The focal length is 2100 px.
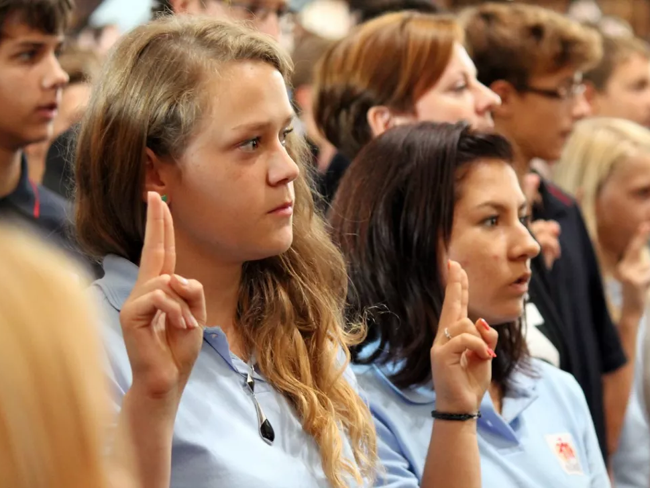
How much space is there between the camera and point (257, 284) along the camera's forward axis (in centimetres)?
374

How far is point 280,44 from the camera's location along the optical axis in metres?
3.77

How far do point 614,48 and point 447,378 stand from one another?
22.3 ft

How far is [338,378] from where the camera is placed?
364cm

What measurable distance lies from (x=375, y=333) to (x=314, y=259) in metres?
0.49

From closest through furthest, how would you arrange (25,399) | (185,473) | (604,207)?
(25,399), (185,473), (604,207)

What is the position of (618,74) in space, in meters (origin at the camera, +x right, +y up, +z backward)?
(1.42, 0.82, -10.12)

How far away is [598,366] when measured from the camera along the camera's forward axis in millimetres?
5941

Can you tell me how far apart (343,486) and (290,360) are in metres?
0.29

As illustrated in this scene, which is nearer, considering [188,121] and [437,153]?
[188,121]

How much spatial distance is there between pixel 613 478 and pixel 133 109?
10.2 ft

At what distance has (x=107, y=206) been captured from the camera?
3428 mm

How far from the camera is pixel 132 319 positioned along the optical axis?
9.27ft

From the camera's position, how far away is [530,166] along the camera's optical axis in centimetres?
656

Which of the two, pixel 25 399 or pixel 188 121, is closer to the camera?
pixel 25 399

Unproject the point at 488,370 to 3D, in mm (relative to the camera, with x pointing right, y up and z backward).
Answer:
(297, -229, -3816)

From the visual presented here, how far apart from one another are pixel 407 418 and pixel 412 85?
1657 mm

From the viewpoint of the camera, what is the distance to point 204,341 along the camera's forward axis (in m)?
3.34

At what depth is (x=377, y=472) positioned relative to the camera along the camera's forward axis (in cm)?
368

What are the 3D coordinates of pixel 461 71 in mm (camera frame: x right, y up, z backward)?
(364, 461, -5613)

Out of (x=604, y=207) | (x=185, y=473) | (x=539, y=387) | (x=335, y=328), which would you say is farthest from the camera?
(x=604, y=207)

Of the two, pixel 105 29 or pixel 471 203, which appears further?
pixel 105 29

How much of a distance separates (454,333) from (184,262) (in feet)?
1.74
